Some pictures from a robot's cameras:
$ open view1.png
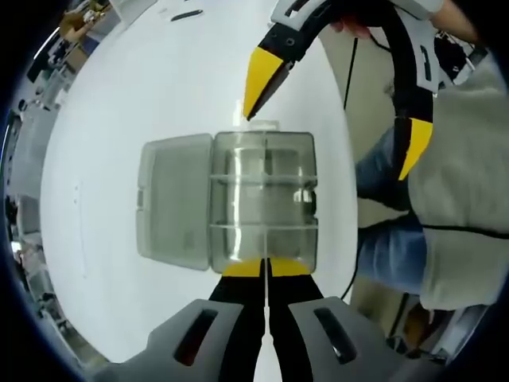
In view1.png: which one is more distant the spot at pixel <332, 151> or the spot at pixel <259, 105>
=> the spot at pixel <332, 151>
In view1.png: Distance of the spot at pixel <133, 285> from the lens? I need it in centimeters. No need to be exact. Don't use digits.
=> twenty centimetres
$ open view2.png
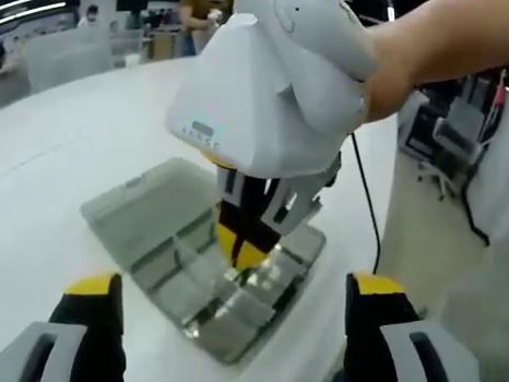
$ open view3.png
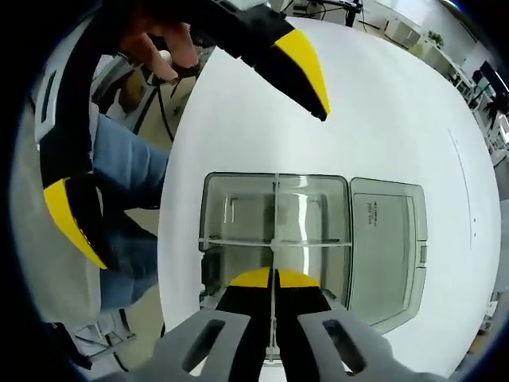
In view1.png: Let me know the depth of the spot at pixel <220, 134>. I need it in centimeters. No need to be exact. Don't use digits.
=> nineteen centimetres
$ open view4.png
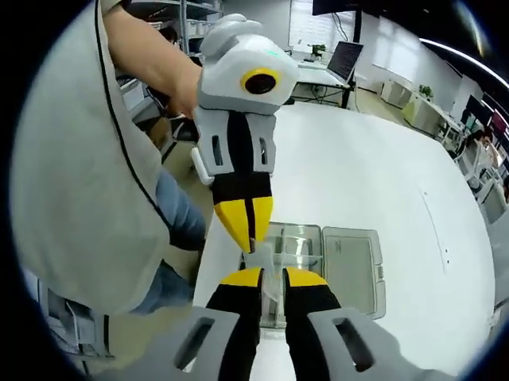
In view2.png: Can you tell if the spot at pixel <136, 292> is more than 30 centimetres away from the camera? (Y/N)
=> N
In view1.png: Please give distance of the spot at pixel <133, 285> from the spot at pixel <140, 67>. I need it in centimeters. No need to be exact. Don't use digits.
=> fifty centimetres
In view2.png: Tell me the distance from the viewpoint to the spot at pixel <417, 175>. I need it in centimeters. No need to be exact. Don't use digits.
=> two hundred twenty-five centimetres
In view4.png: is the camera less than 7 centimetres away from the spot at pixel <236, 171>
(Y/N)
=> N
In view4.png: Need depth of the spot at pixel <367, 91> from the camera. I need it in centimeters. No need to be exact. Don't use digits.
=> three hundred thirty-five centimetres
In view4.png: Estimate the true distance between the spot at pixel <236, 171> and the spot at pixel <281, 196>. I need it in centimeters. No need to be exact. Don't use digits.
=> twenty-two centimetres
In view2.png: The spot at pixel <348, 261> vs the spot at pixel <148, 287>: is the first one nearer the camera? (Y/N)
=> N
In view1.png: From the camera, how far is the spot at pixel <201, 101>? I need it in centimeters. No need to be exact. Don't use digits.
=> twenty-five centimetres
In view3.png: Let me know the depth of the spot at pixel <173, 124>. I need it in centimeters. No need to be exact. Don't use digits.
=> one hundred ten centimetres
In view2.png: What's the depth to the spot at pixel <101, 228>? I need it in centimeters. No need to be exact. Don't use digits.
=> twenty-two centimetres
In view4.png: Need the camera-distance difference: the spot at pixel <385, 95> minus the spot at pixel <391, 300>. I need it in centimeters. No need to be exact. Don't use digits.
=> two hundred seventy-eight centimetres
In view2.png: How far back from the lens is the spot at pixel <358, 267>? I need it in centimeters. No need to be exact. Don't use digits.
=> twenty-seven centimetres
